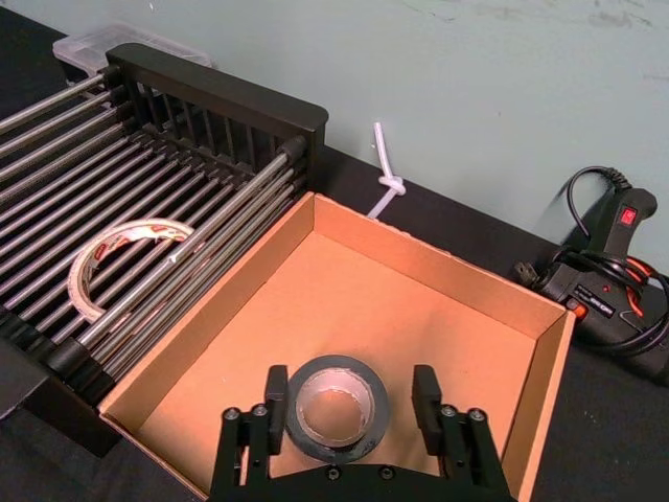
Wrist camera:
From the viewpoint of this photo, point x=649, y=26 is 23.6 cm away.
From the lens, the silver tape @ x=337, y=406 is about 25.1 cm away.
In camera coordinates, point x=617, y=187 has a depth of 29.1 cm.
Along the camera's viewing axis, the black glue gun @ x=606, y=283 is 26.9 cm out.
Of point x=590, y=472 and point x=389, y=157, nearest the camera position is point x=590, y=472.
